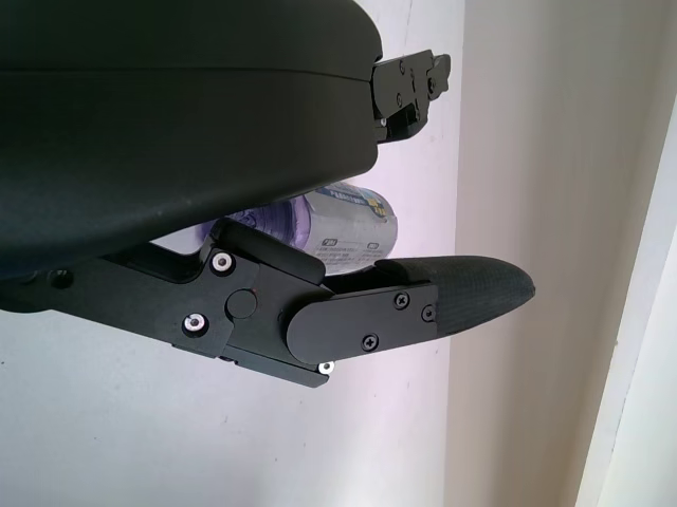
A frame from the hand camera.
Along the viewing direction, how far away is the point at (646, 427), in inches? I'd say 19.8 in.
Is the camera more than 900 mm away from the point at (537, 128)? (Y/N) N
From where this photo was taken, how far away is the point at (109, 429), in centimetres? The point at (109, 429) sits about 14.4 cm away.
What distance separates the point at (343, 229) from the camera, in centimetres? Estimated at 18.0 cm.
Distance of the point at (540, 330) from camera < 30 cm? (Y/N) N
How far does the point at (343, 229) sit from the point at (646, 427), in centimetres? Roughly 54.5 cm in a straight line.
